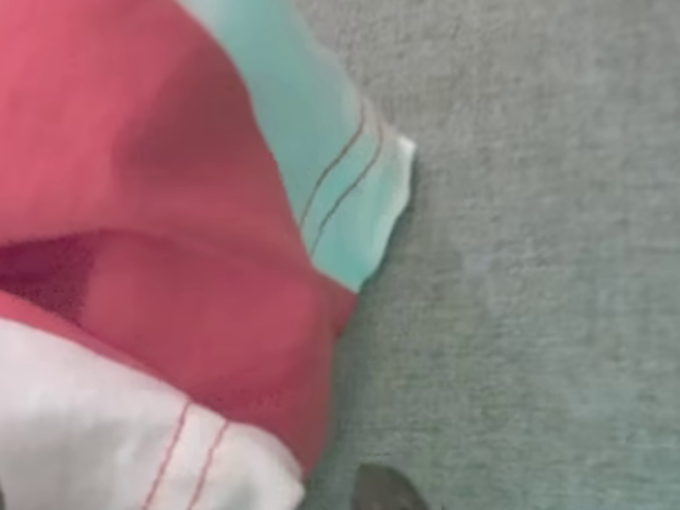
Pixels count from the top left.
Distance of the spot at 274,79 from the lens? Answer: approximately 0.120 m
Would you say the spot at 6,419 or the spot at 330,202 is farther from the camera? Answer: the spot at 330,202
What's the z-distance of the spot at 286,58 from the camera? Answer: approximately 0.121 m
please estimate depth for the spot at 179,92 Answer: approximately 0.104 m
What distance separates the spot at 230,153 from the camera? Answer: approximately 0.111 m
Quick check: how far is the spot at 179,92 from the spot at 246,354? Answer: approximately 0.035 m
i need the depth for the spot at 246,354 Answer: approximately 0.117 m
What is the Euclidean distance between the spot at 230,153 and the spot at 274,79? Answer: approximately 0.014 m
